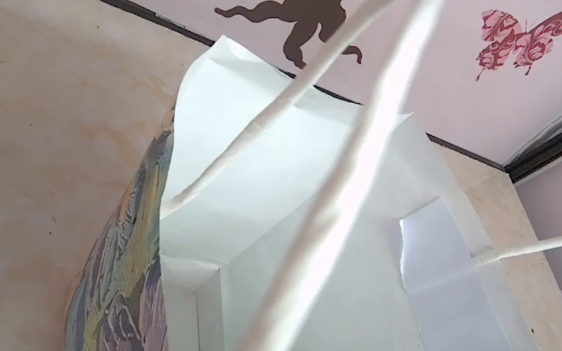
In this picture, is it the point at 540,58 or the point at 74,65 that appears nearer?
the point at 74,65

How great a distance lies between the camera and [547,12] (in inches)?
28.02

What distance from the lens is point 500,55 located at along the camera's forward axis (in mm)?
770

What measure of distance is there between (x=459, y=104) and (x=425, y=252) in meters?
0.694

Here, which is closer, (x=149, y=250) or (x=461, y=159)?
(x=149, y=250)

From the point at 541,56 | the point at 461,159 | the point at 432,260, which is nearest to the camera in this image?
the point at 432,260

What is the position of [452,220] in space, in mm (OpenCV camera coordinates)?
(79, 19, 214)

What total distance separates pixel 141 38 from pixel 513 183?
836mm

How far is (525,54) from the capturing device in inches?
30.52

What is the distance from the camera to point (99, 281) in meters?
0.179

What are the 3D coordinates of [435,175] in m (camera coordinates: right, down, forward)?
(0.074, -0.001, 0.222)

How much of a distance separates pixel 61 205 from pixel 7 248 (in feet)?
0.181

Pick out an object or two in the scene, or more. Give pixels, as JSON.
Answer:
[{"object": "white cord handle", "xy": [339, 213]}]

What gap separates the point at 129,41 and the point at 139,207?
430 millimetres

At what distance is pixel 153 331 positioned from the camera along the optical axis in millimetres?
111

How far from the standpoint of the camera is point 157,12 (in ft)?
1.940

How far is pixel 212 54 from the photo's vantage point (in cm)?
16.6

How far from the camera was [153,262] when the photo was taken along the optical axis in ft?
0.384
